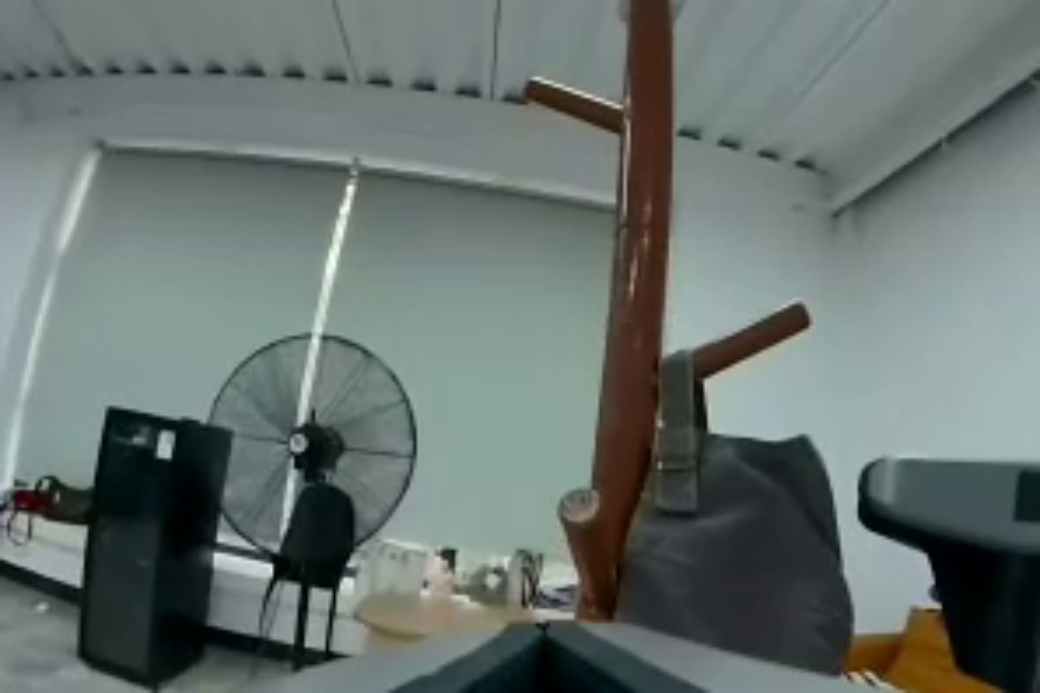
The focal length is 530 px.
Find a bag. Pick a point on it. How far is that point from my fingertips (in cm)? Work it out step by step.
Where the fingertips would meet: pixel (573, 613), depth: about 11.0 cm
Bag: pixel (733, 537), depth: about 21.0 cm
Forward = object depth - fingertip depth = 21.0 - 11.0 = 10.0 cm
Right of the fingertips: about 7.5 cm
Down from the fingertips: about 1.7 cm
Distance = sqrt(forward^2 + right^2 + down^2) = sqrt(10.0^2 + 7.5^2 + 1.7^2) = 12.6 cm
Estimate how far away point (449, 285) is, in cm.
274.8
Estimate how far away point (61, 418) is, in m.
2.317
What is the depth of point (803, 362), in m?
2.750
